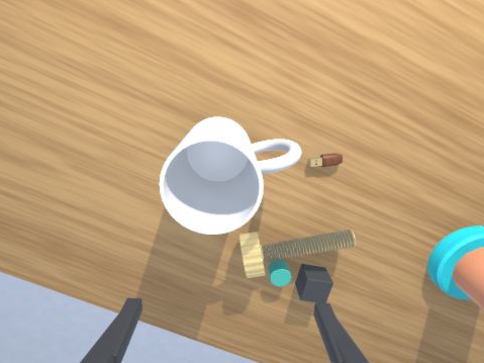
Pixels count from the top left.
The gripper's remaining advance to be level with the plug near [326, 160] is 0.167 m.
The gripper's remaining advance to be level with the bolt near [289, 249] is 0.149 m.
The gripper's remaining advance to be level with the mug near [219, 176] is 0.172 m.
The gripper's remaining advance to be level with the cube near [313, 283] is 0.150 m.
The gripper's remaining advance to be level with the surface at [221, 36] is 0.173 m.
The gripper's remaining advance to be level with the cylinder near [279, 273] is 0.159 m.
